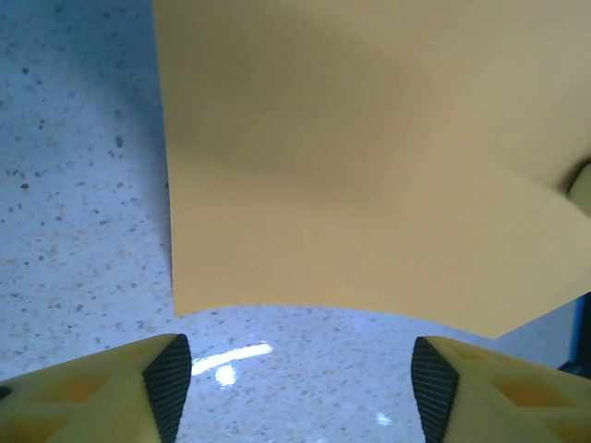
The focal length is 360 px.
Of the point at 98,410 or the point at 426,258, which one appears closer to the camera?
the point at 98,410

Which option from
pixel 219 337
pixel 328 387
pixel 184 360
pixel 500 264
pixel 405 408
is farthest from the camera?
pixel 405 408

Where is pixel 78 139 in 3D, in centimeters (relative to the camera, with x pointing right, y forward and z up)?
(-9.4, 15.4, 3.5)

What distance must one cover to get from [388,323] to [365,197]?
184 mm

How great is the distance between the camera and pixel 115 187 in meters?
0.17

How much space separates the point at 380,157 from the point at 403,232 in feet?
0.14

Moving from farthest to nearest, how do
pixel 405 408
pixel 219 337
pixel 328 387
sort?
pixel 405 408 → pixel 328 387 → pixel 219 337

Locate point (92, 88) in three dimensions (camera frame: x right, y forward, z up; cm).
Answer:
(-8.8, 15.5, 5.8)

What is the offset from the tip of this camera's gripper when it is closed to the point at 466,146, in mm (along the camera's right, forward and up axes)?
(59, 32, 60)

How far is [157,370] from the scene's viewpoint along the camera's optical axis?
7.4 cm

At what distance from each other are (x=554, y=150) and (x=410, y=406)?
0.956 ft

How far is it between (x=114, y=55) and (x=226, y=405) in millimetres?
196

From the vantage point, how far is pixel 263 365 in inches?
8.94

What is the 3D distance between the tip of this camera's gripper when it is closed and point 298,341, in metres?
0.16

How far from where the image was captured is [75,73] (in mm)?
150

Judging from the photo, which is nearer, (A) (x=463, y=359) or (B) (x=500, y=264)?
(A) (x=463, y=359)

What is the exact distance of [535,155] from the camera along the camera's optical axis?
12.3 cm

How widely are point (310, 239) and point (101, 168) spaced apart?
100 mm

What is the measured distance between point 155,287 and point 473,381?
0.15 metres

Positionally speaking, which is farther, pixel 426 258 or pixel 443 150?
pixel 426 258

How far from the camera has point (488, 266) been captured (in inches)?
6.71

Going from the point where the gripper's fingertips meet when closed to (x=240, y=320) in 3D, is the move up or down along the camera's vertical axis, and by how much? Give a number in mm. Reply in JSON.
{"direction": "down", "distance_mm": 25}

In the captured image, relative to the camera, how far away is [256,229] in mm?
166

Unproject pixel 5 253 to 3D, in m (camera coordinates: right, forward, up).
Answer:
(-0.117, 0.143, -0.013)

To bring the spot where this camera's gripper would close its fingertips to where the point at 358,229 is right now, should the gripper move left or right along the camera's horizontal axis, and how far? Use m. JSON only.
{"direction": "right", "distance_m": 0.027}

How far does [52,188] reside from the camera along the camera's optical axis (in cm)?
15.0

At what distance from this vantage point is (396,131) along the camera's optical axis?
12.5 cm
